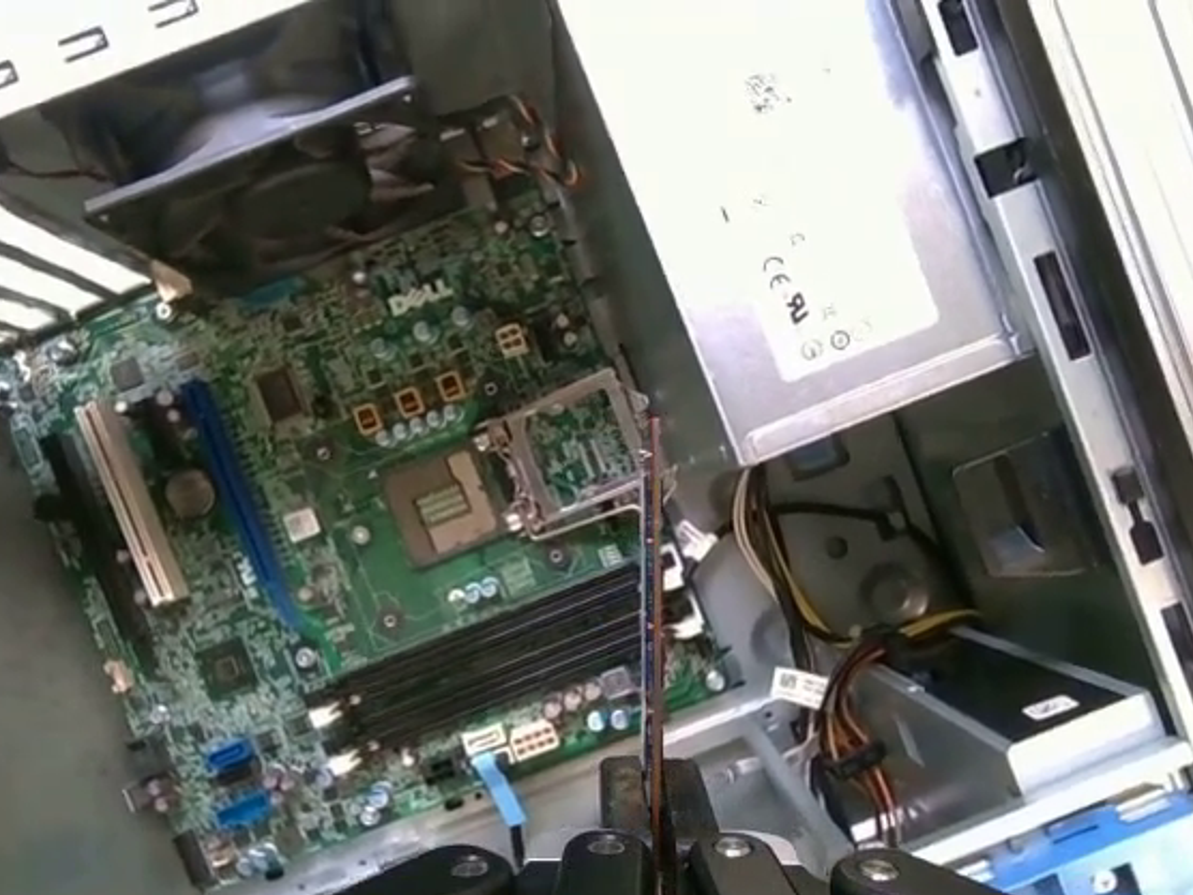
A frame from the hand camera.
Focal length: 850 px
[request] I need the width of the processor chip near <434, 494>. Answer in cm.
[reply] 4.0 cm
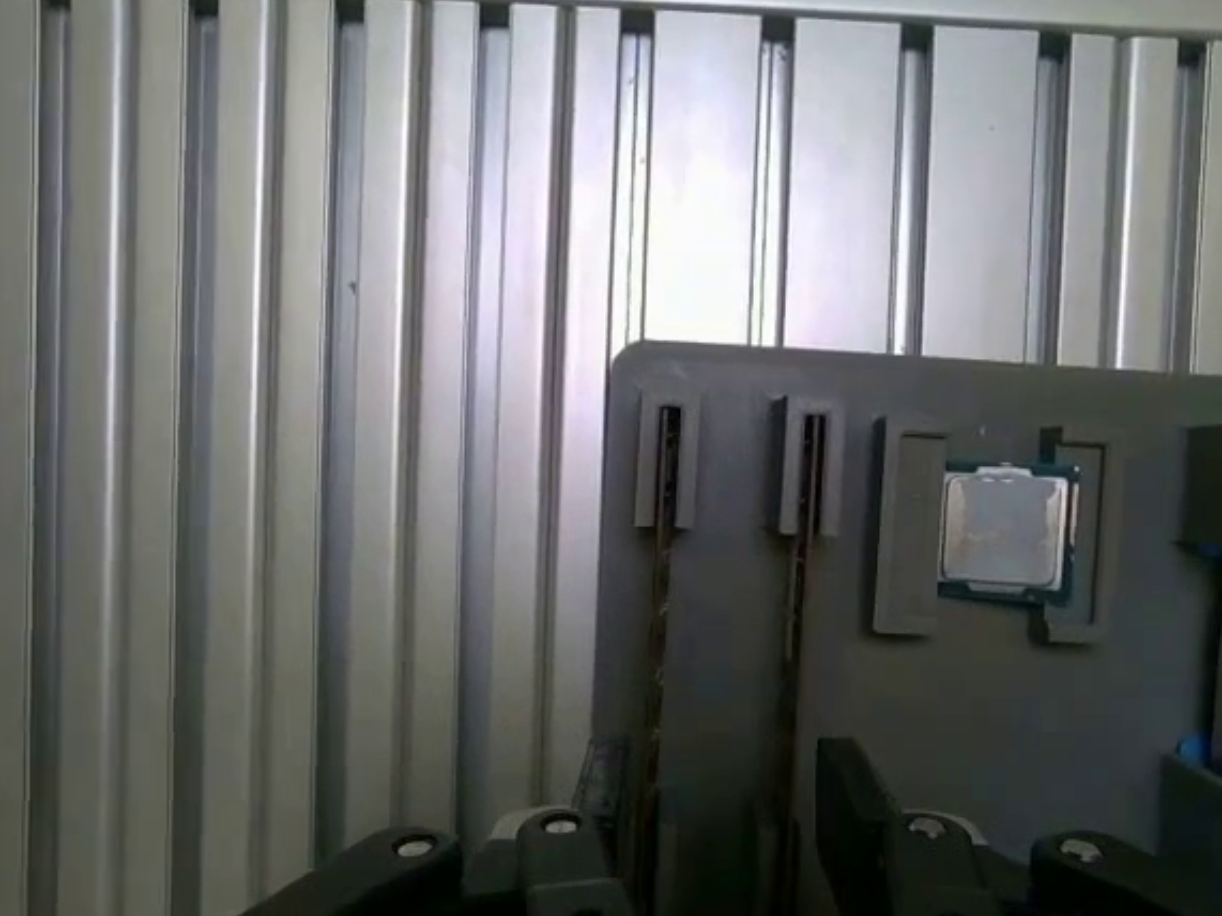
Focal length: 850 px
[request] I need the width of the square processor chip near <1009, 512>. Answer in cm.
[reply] 3.4 cm
